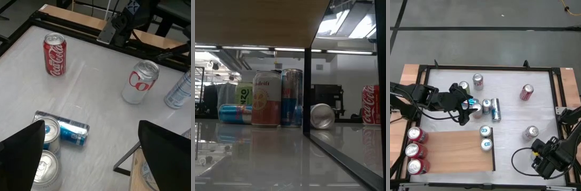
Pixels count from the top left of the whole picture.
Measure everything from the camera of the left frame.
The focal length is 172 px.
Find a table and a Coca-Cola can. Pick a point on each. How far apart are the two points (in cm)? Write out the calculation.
Table: at (102, 127), depth ≈ 45.6 cm
Coca-Cola can: at (54, 53), depth ≈ 46.4 cm
Difference in the image plane ≈ 23.7 cm
Depth difference = 46.4 − 45.6 = 0.8 cm
Distance = √(difference in the image plane² + depth difference²) = √(23.7² + 0.8²) = 23.7 cm
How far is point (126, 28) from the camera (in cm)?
56.4
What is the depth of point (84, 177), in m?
0.38
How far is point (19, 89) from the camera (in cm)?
50.8
